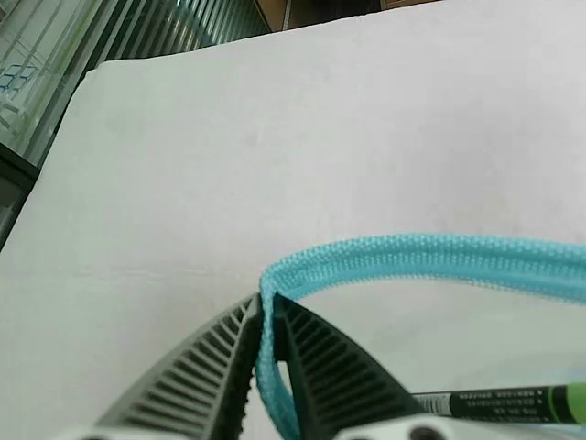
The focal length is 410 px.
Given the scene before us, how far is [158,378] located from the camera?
0.092 metres

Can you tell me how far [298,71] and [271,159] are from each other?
0.310ft

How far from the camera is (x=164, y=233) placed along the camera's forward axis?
0.368m

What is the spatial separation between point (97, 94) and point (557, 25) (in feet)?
1.478

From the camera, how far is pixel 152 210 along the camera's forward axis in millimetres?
381

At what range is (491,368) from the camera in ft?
0.819

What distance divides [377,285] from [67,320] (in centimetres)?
27.1

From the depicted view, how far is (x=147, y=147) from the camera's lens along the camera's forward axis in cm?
41.3

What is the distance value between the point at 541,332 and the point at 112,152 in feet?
1.320

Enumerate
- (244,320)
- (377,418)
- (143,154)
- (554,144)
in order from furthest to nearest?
(143,154) → (554,144) → (244,320) → (377,418)

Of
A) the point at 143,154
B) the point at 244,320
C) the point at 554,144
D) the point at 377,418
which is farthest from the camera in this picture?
the point at 143,154

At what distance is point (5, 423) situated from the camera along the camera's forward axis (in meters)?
0.345

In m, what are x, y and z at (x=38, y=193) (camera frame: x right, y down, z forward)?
(-0.267, -0.028, 0.435)

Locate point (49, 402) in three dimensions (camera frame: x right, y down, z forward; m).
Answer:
(-0.200, 0.149, 0.339)

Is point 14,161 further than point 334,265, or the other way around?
point 14,161

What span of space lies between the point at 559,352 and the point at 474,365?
48mm

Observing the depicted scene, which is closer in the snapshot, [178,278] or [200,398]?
[200,398]

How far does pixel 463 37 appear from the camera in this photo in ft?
1.146

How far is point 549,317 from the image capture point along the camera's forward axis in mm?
251

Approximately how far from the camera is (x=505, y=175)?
29.6cm

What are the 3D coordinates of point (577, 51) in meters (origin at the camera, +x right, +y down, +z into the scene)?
(0.216, -0.128, 0.313)

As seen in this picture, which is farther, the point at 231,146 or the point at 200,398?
the point at 231,146

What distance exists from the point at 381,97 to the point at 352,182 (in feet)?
0.269
